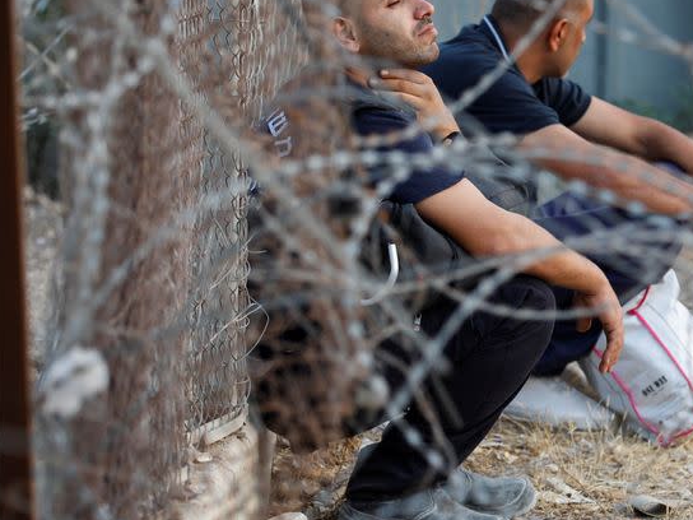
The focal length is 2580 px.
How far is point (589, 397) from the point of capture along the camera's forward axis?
26.8ft

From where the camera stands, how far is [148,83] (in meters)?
4.26

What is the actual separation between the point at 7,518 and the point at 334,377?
63cm

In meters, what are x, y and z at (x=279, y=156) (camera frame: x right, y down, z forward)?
(-0.14, -0.21, 5.22)

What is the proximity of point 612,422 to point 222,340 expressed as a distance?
2.26 meters

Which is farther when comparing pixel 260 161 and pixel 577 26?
pixel 577 26

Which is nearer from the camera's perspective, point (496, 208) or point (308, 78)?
point (308, 78)

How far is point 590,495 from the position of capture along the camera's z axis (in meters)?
7.21

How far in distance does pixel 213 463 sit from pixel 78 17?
89.1 inches

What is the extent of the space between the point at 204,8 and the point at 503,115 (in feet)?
8.25

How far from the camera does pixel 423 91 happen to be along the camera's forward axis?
628cm

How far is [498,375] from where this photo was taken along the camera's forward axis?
6372mm

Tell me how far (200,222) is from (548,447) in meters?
2.63

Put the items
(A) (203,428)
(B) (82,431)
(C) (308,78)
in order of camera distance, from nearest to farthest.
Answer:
(B) (82,431) < (C) (308,78) < (A) (203,428)

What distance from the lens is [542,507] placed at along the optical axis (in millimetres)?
7025

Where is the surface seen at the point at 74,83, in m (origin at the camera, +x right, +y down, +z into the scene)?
(-0.40, -0.26, 3.79)

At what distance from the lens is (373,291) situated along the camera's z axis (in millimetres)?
3614

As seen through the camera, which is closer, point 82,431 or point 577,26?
point 82,431

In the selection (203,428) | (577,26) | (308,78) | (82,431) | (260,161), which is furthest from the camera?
(577,26)

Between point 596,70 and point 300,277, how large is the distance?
12.6m

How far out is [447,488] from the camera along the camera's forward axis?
264 inches

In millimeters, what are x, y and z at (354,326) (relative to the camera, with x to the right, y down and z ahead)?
(11, 88, 3372)

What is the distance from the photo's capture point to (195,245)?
5464 millimetres
